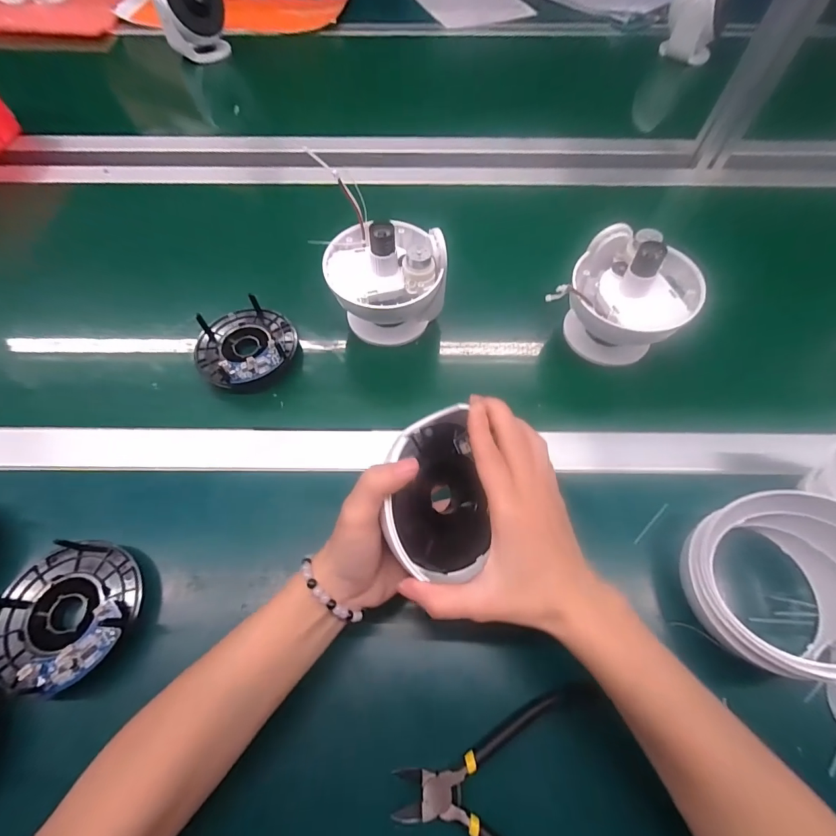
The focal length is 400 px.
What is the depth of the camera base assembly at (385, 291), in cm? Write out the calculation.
Endpoints: (384, 221), (384, 346)
Physical size ≈ 13.3 cm
Size in the image = 346 - 221 = 125 px
Distance from the camera = focal length * physical size / size in the image = 400 * 13.3 / 125 = 42.6 cm
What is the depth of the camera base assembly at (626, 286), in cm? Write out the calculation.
Endpoints: (573, 351), (675, 248)
Physical size ≈ 14.8 cm
Size in the image = sqrt((675 - 573)^2 + (351 - 248)^2) = 145 px
Distance from the camera = focal length * physical size / size in the image = 400 * 14.8 / 145 = 40.8 cm
